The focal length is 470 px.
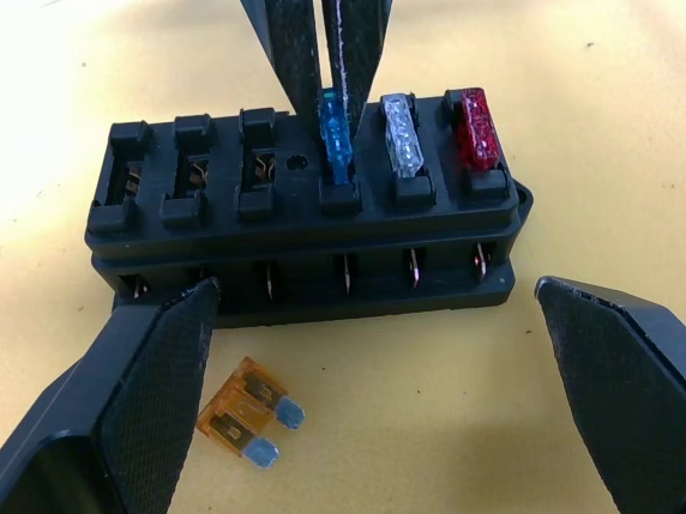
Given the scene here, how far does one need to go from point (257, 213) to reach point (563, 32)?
133mm

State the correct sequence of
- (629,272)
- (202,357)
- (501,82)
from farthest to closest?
1. (501,82)
2. (629,272)
3. (202,357)

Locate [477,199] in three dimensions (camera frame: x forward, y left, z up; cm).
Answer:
(9.5, -2.7, 1.2)

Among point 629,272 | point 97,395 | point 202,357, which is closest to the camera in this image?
point 97,395

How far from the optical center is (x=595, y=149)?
13.5cm

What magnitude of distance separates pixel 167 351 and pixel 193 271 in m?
0.031

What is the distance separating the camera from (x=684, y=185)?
0.126 m

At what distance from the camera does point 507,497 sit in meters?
0.093

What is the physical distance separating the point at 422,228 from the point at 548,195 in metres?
0.050

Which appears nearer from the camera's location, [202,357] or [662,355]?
[662,355]

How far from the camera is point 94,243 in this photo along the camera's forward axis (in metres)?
0.096

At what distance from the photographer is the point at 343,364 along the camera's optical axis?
110 mm

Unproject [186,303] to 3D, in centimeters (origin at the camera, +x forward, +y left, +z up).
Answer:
(8.4, 2.8, -0.8)

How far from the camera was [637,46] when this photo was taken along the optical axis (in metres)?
0.155

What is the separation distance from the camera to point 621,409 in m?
0.073

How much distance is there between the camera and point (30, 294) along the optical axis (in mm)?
124

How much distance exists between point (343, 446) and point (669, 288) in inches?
3.33

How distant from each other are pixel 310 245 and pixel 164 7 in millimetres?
147

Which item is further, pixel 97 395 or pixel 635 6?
pixel 635 6

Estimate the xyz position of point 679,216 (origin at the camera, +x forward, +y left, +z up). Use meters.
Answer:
(0.122, -0.086, 0.010)

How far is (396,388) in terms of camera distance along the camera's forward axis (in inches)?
4.18

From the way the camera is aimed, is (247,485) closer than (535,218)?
Yes

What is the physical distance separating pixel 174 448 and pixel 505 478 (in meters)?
0.064
